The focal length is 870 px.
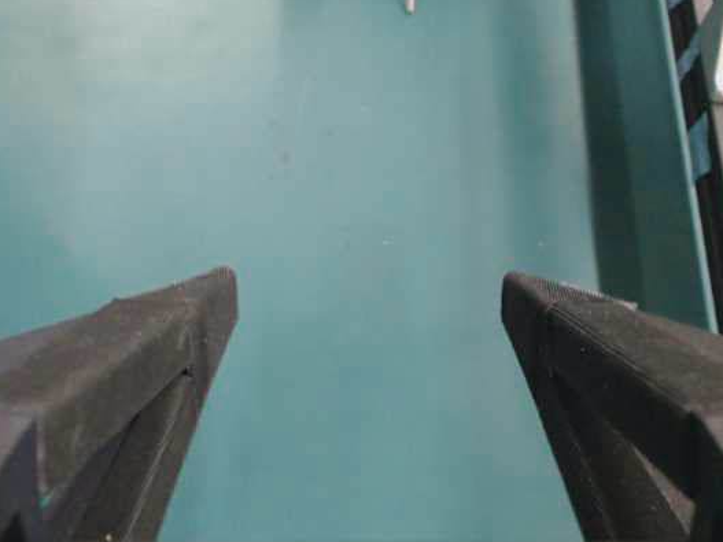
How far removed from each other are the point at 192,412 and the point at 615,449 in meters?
0.068

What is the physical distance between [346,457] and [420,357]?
37mm

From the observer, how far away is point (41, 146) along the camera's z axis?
284 millimetres

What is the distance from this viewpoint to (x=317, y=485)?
24.4 centimetres

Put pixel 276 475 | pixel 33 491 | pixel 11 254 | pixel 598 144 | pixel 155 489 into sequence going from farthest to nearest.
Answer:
pixel 598 144, pixel 11 254, pixel 276 475, pixel 155 489, pixel 33 491

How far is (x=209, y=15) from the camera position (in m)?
0.310

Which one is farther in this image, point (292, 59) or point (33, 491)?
point (292, 59)

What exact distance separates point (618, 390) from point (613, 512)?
23mm

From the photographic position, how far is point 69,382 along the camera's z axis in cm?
9.7

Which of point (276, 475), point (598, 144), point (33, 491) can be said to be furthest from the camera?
point (598, 144)

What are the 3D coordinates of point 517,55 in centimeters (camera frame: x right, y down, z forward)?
(5.6, -7.7, 31.0)

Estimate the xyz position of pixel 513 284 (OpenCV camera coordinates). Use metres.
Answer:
(0.027, 0.002, 0.158)

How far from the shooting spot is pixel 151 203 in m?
0.278

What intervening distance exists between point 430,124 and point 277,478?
12.8 centimetres

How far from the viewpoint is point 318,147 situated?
0.950ft

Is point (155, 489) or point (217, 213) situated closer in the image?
point (155, 489)

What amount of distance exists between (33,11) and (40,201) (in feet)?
0.257

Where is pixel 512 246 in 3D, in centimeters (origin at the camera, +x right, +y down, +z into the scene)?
(4.8, -0.8, 27.8)

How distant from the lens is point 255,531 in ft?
0.781

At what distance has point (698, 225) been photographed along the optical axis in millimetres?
281

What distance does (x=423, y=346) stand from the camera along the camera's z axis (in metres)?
0.263

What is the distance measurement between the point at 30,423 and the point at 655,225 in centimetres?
23.5

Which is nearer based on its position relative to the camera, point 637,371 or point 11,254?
point 637,371
